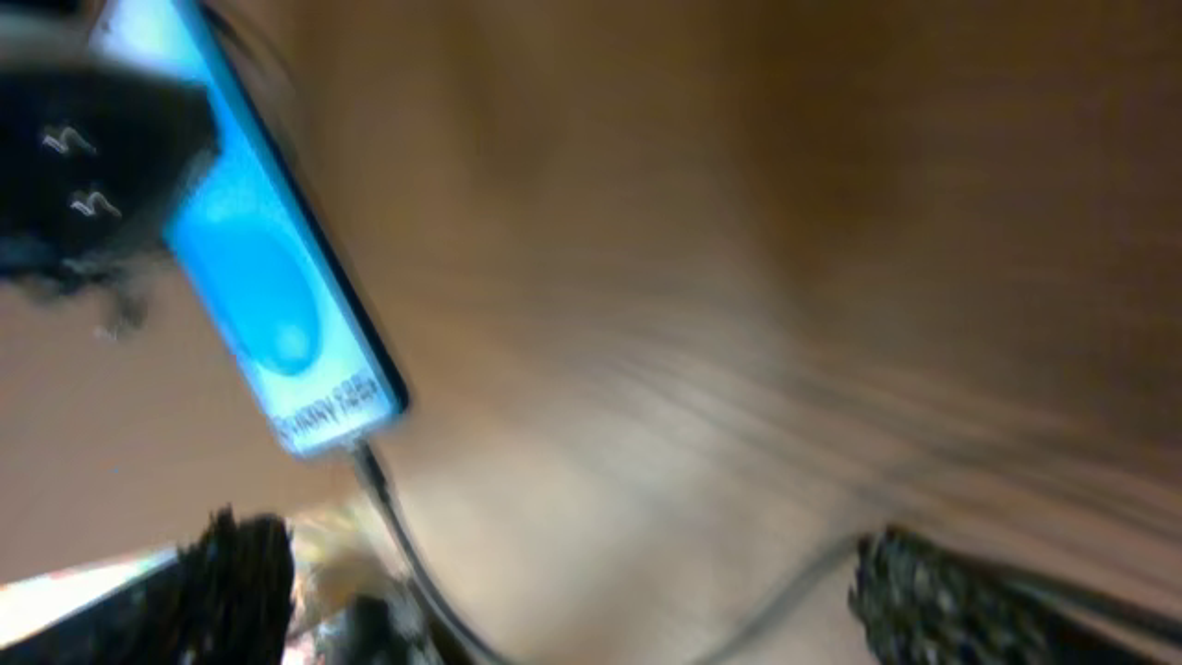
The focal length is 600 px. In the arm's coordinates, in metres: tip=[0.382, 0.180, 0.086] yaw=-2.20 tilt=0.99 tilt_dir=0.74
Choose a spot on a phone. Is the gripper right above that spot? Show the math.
Phone: at (244, 233)
Where the gripper would land: (910, 419)
Offset right in the image ≈ -0.137 m
Offset up in the image ≈ 0.041 m
Image right, in the arm's axes = (cos(yaw), sin(yaw)) = (cos(-2.20), sin(-2.20)) = (-0.589, -0.808)
Image up, in the arm's axes = (-sin(yaw), cos(yaw)) = (0.808, -0.589)
Move = offset right × image right + offset up × image up = -0.137 × (-0.589, -0.808) + 0.041 × (0.808, -0.589) = (0.114, 0.087) m
Target = tip + move = (0.382, 0.180) + (0.114, 0.087) = (0.496, 0.267) m
Distance to move = √(0.114² + 0.087²) = 0.143 m
Lined up (within 0.02 m)? 0.143 ≥ 0.02, so no
